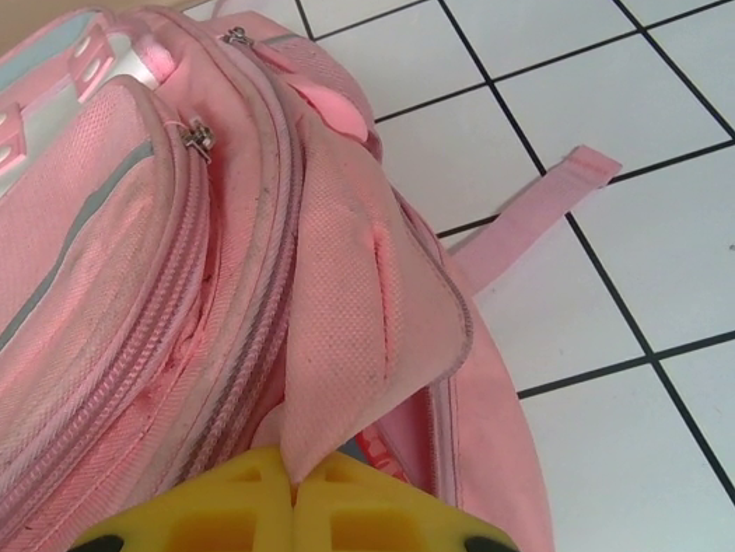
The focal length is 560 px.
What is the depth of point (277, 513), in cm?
7.0
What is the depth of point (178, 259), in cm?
12.2
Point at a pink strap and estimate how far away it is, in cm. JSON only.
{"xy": [489, 255], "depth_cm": 30.8}
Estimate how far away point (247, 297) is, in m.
0.112
